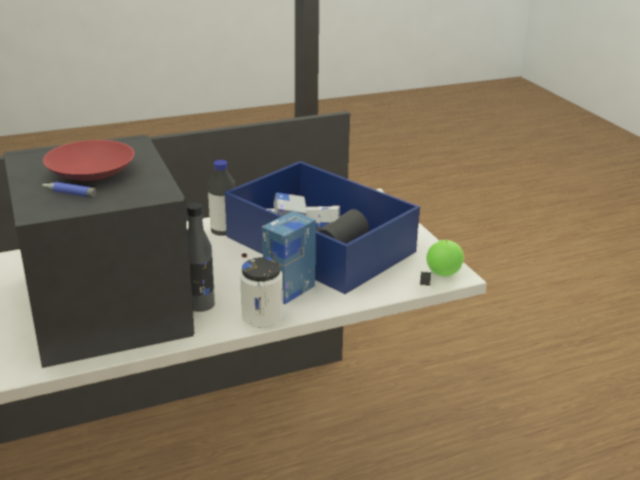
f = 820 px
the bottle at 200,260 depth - 1.65 m.
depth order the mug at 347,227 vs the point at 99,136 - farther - The point at 99,136.
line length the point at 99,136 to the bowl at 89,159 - 3.08 m.
